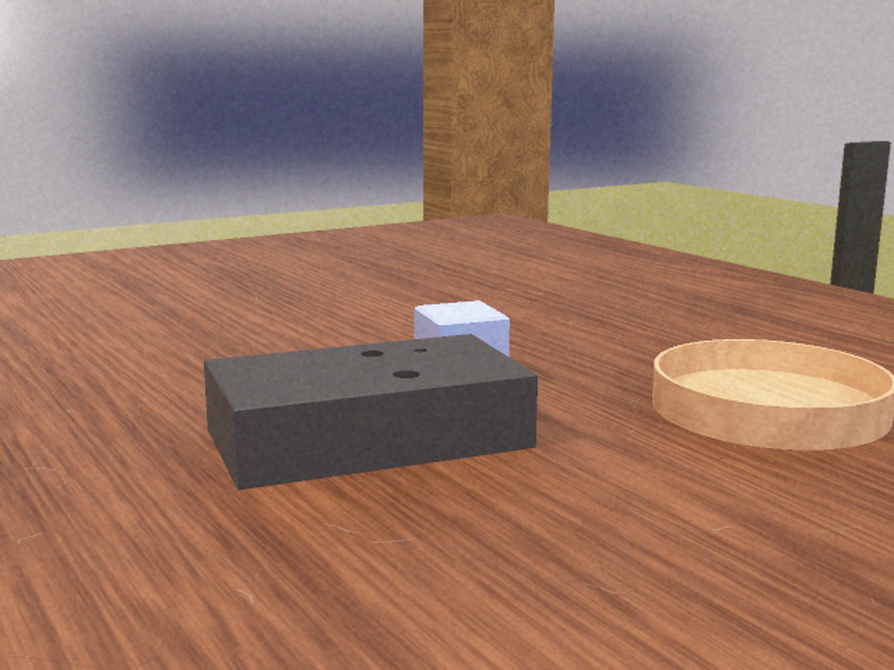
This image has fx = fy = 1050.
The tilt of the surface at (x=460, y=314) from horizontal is 2 deg.
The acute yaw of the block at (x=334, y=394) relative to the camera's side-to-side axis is 22 deg.
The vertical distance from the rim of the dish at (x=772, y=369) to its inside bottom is 1.1 centimeters.
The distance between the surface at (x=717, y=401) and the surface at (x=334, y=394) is 11.2 centimeters.
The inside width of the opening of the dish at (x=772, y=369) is 7.1 centimeters.
